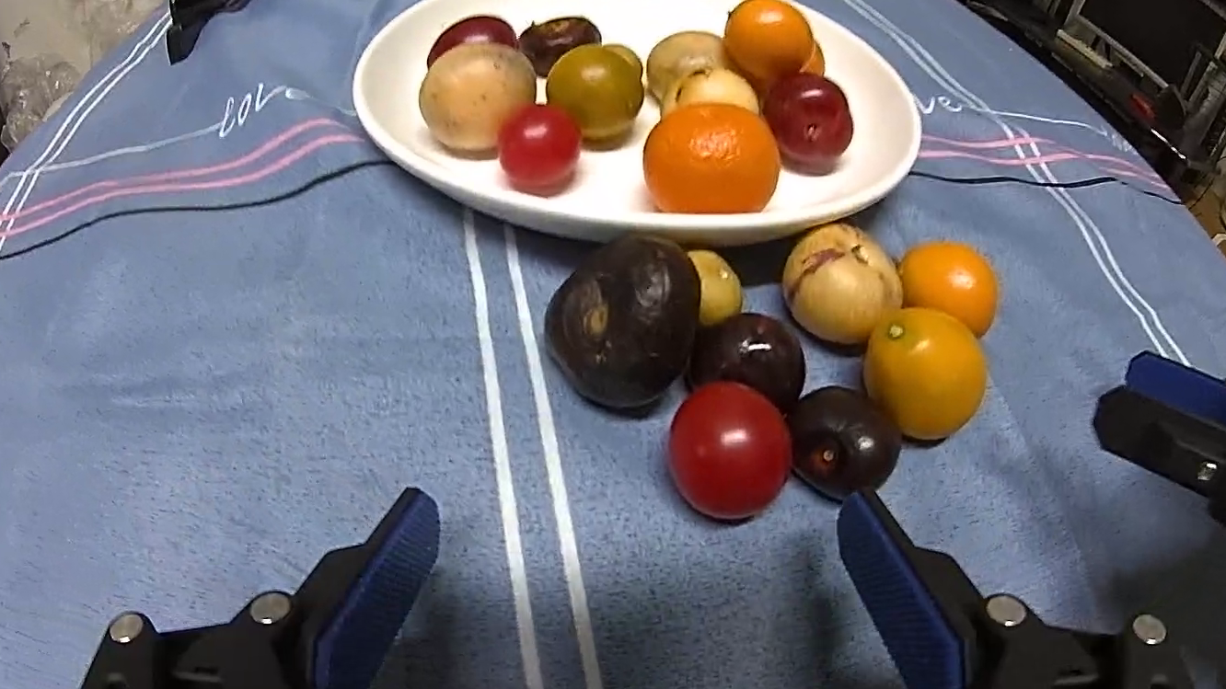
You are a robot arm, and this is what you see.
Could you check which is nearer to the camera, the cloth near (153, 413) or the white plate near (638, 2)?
The cloth.
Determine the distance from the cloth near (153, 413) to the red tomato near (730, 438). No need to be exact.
0.18 m.
